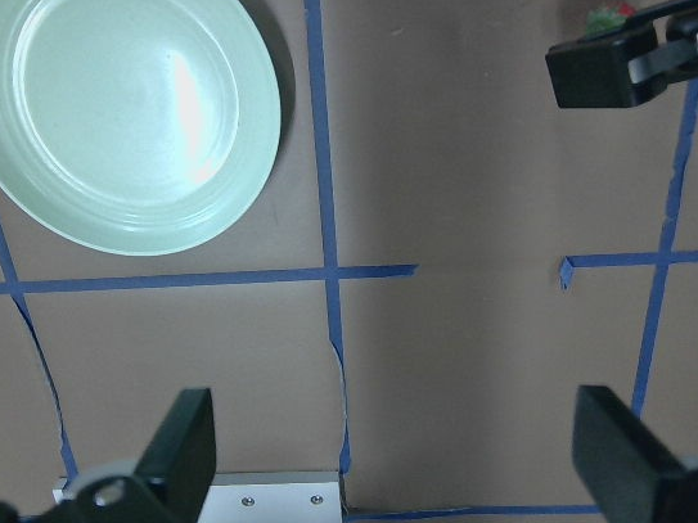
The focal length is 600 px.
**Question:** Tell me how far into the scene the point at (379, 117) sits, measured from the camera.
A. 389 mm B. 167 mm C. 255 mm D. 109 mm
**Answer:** A. 389 mm

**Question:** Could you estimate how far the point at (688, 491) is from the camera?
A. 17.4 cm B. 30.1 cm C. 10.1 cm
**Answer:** C. 10.1 cm

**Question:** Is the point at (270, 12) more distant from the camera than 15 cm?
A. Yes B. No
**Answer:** A. Yes

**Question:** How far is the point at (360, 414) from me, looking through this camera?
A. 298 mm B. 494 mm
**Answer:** B. 494 mm

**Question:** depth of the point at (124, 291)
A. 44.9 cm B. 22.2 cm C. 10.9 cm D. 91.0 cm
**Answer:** A. 44.9 cm

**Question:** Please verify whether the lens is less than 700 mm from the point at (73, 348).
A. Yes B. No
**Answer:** A. Yes

